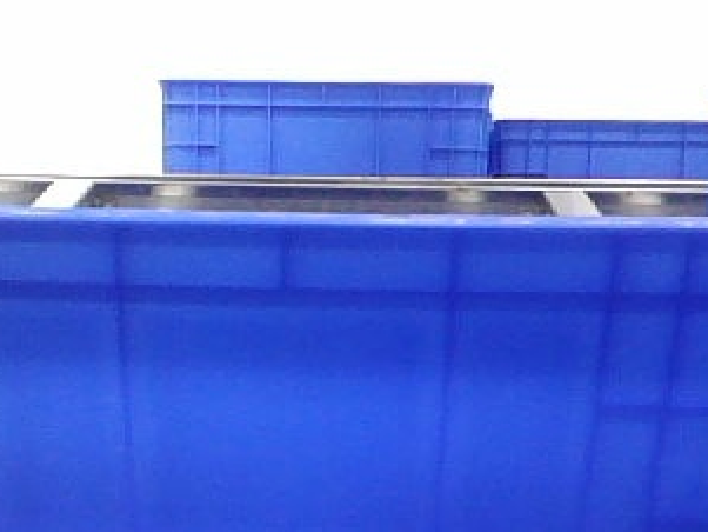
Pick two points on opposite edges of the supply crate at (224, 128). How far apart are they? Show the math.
Physical span ≈ 41.7 cm
Edge pixels: (165, 127), (487, 130)
Span in pixels = √((487 − 165)² + (130 − 127)²) = 322 px
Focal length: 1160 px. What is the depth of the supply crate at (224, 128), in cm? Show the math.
Distance from the camera = focal length × physical span / span in pixels = 1160 × 41.7 / 322 = 150.2 cm
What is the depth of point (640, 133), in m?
1.796
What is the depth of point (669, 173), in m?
1.805
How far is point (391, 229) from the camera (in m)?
0.467
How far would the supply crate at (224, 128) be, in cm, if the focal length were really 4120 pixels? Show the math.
Distance from the camera = focal length × physical span / span in pixels = 4120 × 41.7 / 322 = 533.6 cm
